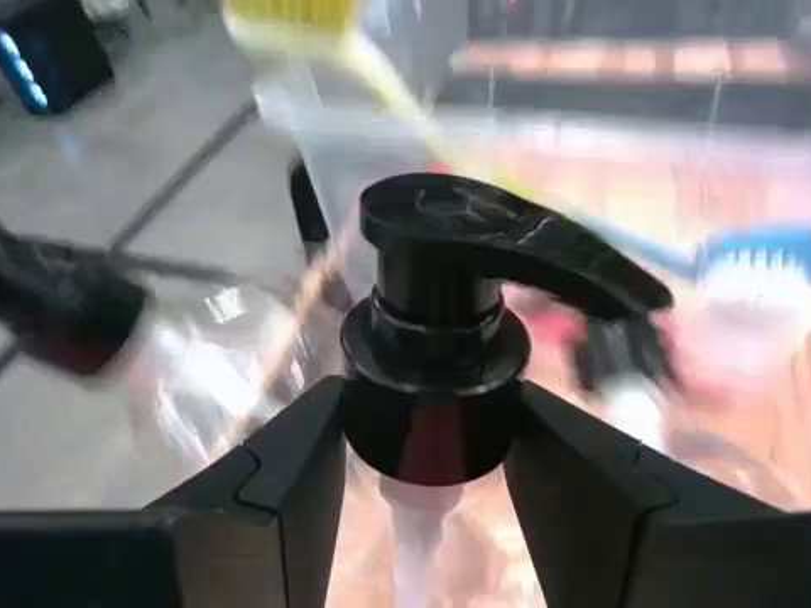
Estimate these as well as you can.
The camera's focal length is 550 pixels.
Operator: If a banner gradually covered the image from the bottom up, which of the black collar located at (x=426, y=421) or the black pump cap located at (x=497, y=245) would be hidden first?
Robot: the black collar
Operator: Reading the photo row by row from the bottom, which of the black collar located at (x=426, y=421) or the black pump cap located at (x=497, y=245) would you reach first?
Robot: the black collar
